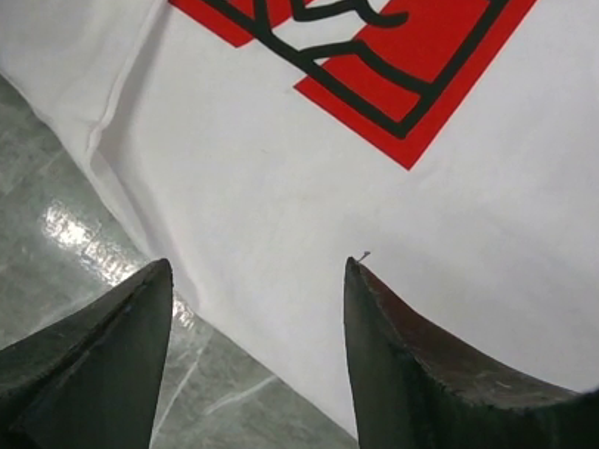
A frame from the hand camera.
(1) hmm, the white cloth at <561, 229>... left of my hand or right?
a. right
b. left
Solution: a. right
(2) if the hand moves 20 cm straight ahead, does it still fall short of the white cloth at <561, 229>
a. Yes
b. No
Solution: b. No
